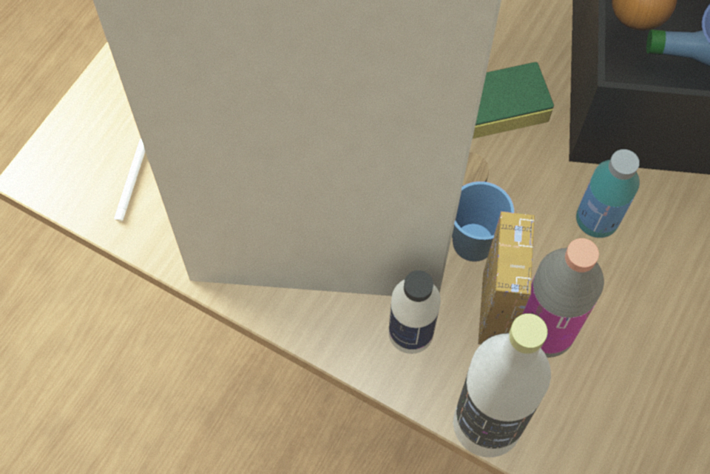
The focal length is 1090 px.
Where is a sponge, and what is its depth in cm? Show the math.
Pixel: (513, 100)
Edge pixels: (501, 69), (515, 129)
Size in pixels = √((515 - 501)² + (129 - 69)²) = 62 px
Physical size ≈ 7.6 cm
Depth = focal length · physical size / size in pixels = 1090 · 7.6 / 62 = 133.6 cm
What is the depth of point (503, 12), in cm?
142.5
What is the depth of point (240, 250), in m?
1.173
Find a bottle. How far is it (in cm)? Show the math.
Pixel: (566, 293)
Edge pixels: (533, 278), (590, 311)
Size in pixels = √((590 - 533)² + (311 - 278)²) = 66 px
Physical size ≈ 6.6 cm
Depth = focal length · physical size / size in pixels = 1090 · 6.6 / 66 = 109.0 cm
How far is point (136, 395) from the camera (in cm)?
182.6
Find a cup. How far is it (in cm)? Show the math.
Pixel: (478, 219)
Edge pixels: (475, 260), (491, 183)
Size in pixels = √((491 - 475)² + (260 - 183)²) = 79 px
Physical size ≈ 9.4 cm
Depth = focal length · physical size / size in pixels = 1090 · 9.4 / 79 = 129.7 cm
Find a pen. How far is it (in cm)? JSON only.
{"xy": [130, 183], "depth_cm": 130.6}
